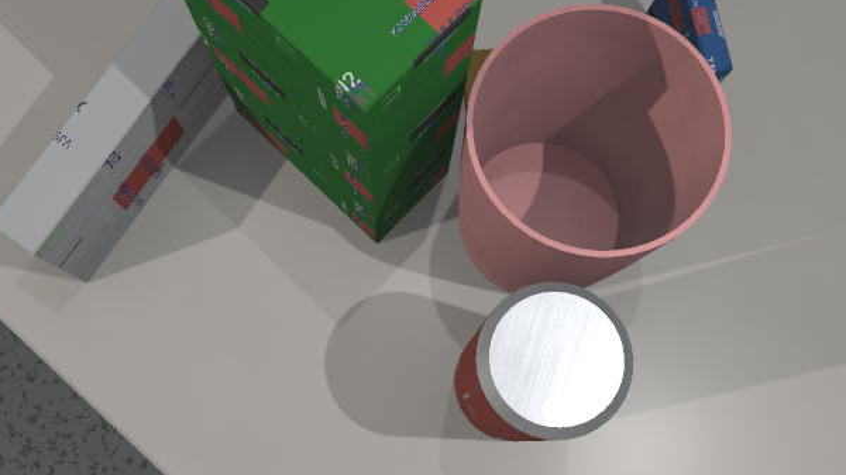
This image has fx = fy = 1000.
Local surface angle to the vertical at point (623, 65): 2 deg
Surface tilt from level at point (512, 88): 88 deg
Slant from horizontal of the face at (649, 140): 87 deg
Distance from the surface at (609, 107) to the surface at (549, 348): 14 centimetres
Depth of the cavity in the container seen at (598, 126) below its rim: 14 centimetres
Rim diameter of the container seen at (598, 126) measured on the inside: 9 centimetres
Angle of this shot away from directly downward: 12 deg
